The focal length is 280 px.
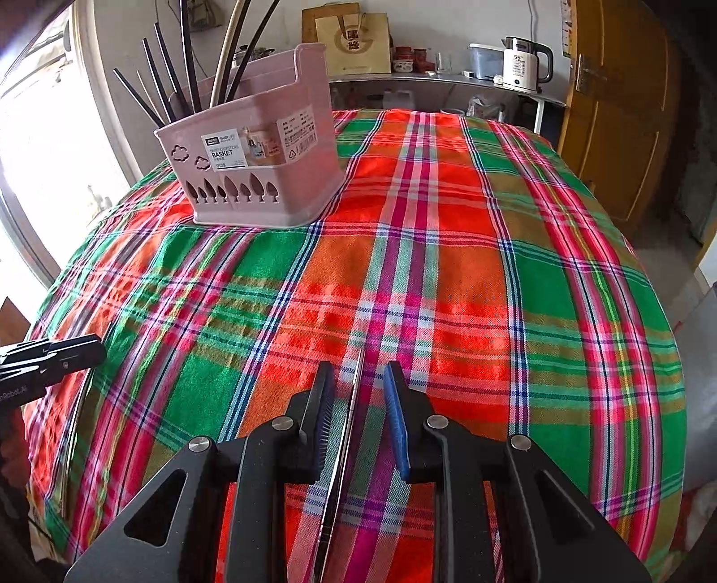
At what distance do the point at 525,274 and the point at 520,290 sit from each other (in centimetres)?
1.6

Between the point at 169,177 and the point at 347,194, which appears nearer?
the point at 347,194

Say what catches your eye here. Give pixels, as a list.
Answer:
- wooden door (628, 112)
- white electric kettle (524, 62)
- brown paper bag (353, 42)

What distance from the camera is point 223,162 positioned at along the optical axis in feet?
0.586

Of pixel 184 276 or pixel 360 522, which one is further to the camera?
pixel 184 276

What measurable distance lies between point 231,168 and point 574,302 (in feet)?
0.861

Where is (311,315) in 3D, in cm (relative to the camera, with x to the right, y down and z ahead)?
(-2.5, 0.8, 15.4)

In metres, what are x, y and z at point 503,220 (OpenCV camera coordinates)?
(0.116, -0.063, 0.188)

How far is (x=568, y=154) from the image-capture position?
80.9 cm

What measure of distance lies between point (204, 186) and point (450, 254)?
0.700 ft

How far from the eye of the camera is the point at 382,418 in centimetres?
11.6

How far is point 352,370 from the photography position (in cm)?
13.2

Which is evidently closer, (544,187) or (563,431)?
(563,431)

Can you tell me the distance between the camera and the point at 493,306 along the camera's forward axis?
14.2cm

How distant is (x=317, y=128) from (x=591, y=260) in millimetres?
236

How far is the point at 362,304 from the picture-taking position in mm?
155

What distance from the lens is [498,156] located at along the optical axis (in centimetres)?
27.7

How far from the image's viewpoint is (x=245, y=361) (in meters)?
0.141
